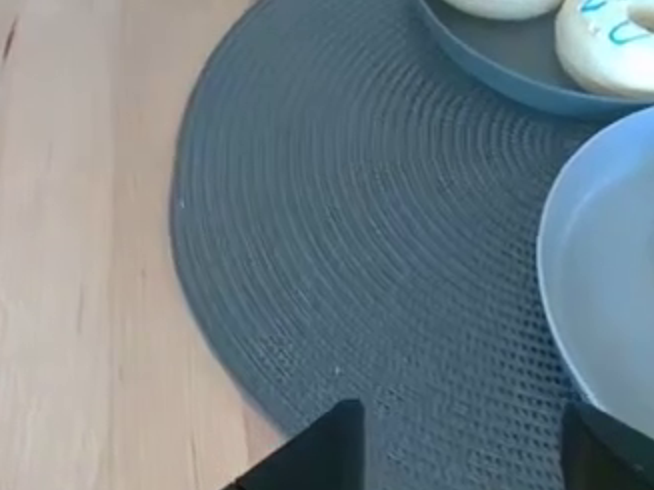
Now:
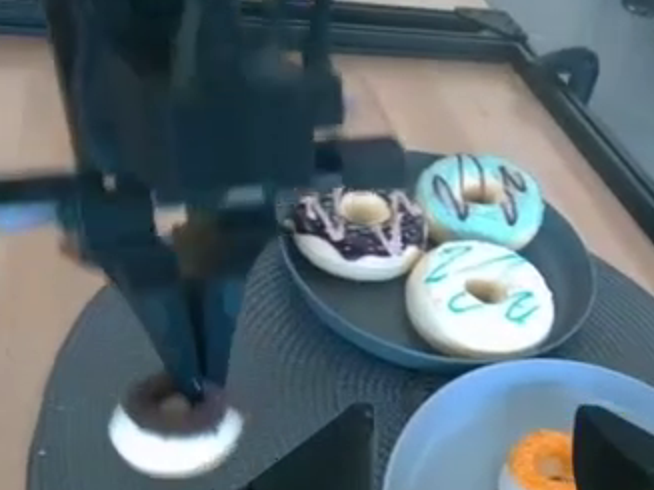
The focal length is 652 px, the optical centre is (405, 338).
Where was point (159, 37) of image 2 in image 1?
out of view
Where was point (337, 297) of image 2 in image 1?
[476, 36]
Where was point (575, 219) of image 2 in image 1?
out of view
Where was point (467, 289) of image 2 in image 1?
[630, 17]
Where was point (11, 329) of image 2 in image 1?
[136, 85]
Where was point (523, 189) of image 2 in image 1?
out of view
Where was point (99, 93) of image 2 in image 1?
moved
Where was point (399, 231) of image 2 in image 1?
out of view
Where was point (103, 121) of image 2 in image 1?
moved
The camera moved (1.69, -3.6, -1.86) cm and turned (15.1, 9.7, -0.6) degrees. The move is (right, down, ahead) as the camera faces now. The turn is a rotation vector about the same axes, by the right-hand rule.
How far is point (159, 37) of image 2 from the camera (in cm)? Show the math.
Match in image 1: out of view, so can't triangulate
Estimated depth: about 19.9 cm
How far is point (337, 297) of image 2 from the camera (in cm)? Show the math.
Match in image 1: (476, 36)
Lens distortion: small
Without the rotation = (476, 36) rotated by (-15.1, -9.7, 0.6) degrees = (365, 227)
Parallax in y = 227 - 297 = -70 px
Pixels from centre = 227 - 338 = -111 px
Depth = (focal length * move down - pixels from centre * move ahead) / parallax = (652 * (-3.6) - (-111) * (-1.86)) / (-70) = (-2347.2 - 206.46) / (-70) = -2553.66 / (-70) = 36.5 cm
